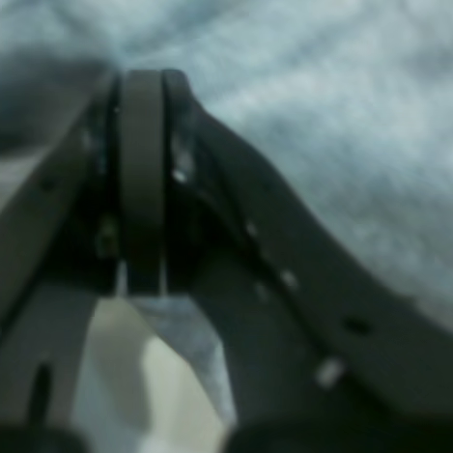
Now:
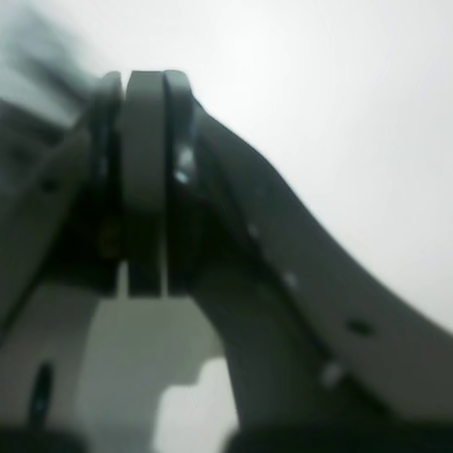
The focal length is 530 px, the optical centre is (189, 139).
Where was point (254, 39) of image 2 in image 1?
out of view
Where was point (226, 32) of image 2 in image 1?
out of view
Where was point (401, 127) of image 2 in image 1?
out of view
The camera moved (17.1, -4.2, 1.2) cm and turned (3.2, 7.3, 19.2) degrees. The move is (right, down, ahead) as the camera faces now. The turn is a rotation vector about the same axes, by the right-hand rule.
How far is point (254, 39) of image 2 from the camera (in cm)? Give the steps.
In image 1: out of view, so can't triangulate
Estimated depth ≈ 15.9 cm
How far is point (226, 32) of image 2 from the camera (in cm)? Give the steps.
In image 1: out of view, so can't triangulate
Estimated depth ≈ 15.8 cm
